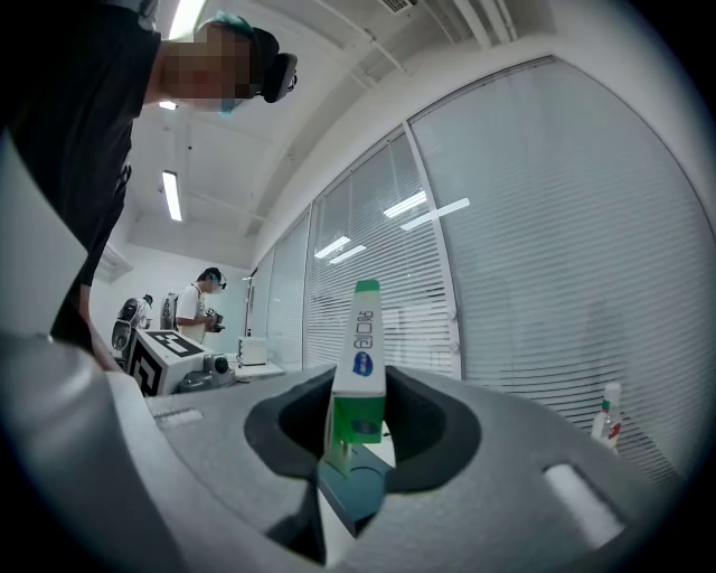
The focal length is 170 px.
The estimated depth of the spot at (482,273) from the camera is 0.49 meters.
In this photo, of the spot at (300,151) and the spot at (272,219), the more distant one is the spot at (272,219).
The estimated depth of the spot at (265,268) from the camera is 2.66 meters.
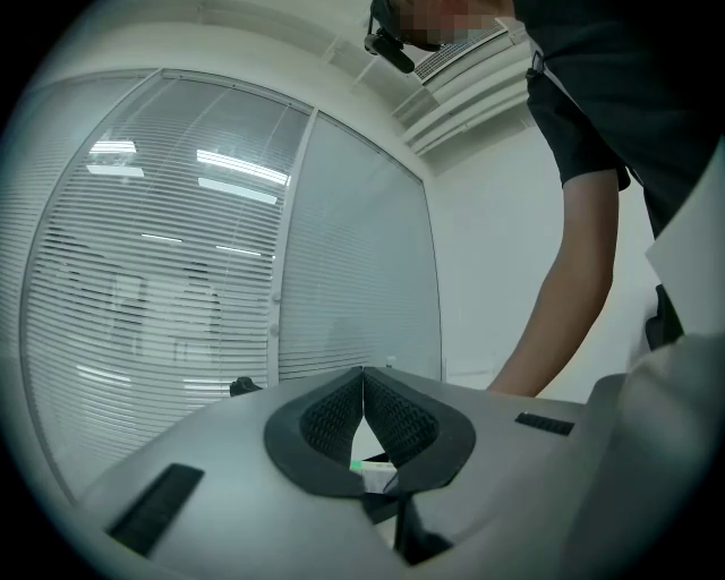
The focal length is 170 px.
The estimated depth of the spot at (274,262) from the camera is 0.56 meters.
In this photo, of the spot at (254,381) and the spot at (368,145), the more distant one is the spot at (368,145).
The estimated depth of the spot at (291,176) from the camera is 0.62 meters.
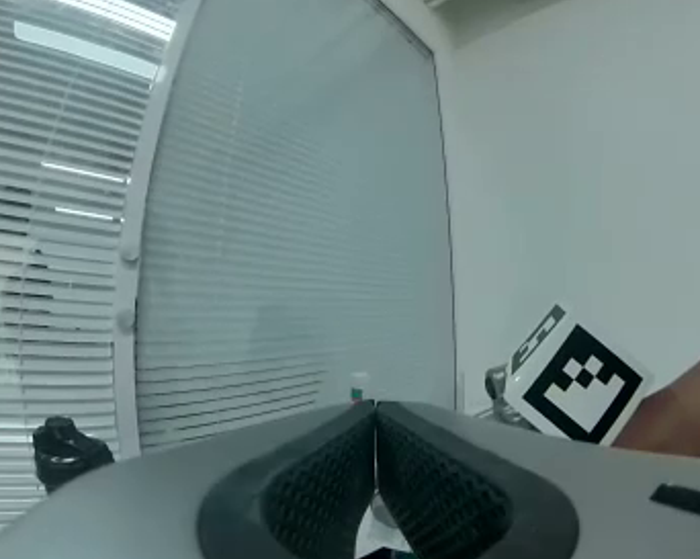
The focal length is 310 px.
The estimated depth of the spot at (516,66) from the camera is 1.27 meters.
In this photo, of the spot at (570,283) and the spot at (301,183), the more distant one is the spot at (570,283).
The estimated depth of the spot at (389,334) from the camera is 0.95 meters.
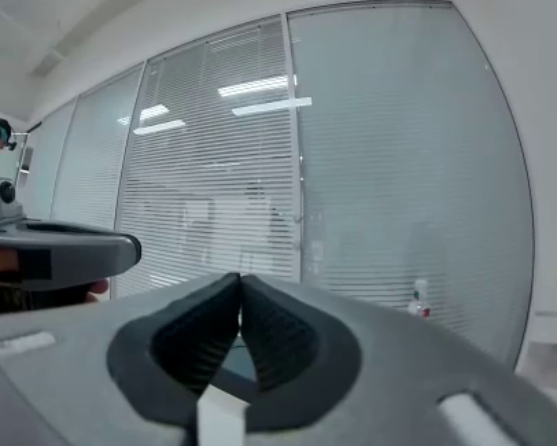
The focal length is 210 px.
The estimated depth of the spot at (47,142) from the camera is 1.39 meters.
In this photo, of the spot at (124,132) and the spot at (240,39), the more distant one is the spot at (124,132).
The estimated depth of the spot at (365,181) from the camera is 0.83 meters.
